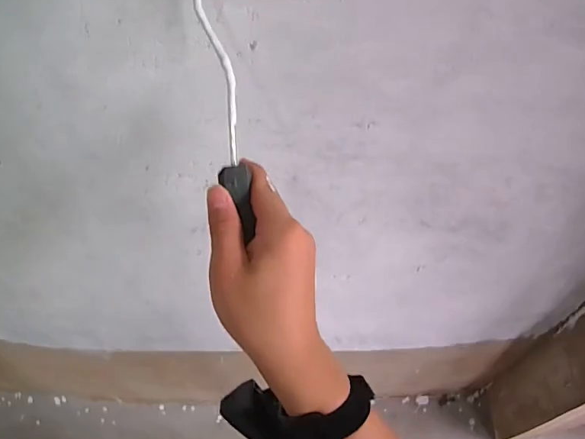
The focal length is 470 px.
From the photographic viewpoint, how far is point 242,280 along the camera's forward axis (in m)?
0.290

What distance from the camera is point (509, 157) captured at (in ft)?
1.713

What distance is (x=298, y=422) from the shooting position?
28.7 cm

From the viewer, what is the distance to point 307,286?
312 millimetres

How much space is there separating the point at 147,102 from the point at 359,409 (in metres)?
0.349

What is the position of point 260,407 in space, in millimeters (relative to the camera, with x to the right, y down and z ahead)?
(-22, 129, 305)

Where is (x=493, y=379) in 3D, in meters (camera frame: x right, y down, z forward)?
(0.653, 0.515, 1.357)

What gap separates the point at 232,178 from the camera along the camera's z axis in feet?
1.061

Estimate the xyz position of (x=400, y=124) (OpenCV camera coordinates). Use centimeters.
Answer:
(11.5, -10.1, 48.5)

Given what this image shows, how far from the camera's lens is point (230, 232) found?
0.308m

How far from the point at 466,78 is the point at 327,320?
1.875 feet

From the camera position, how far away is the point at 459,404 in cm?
142.4

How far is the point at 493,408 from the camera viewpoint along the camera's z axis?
1349 millimetres

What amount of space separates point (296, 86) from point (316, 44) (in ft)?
0.174

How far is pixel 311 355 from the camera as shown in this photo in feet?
0.967
